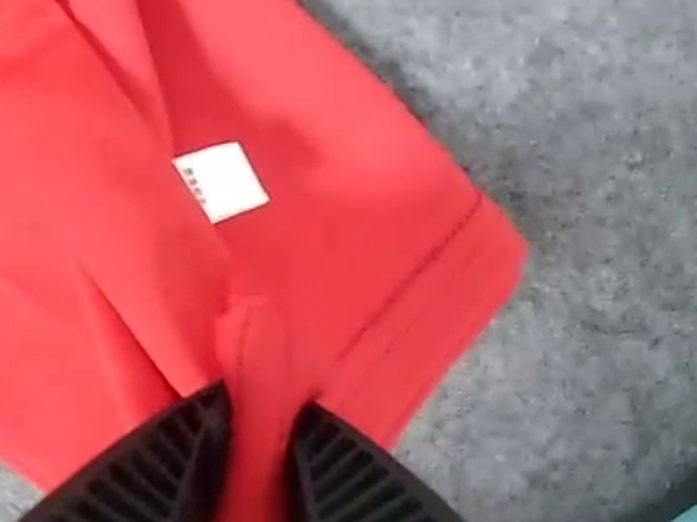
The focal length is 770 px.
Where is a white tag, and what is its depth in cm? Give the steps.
Pixel: (220, 180)
Opposite edges: (204, 148), (240, 213)
Apparent size = √((240 - 204)² + (213 - 148)²) = 74 px
Actual size ≈ 1.7 cm
Distance = focal length × actual size / apparent size = 770 × 1.7 / 74 = 17.7 cm
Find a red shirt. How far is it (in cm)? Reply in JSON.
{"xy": [2, 209], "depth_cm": 18.3}
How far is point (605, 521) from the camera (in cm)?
23.7
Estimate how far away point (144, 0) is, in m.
0.169
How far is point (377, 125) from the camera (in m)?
0.179
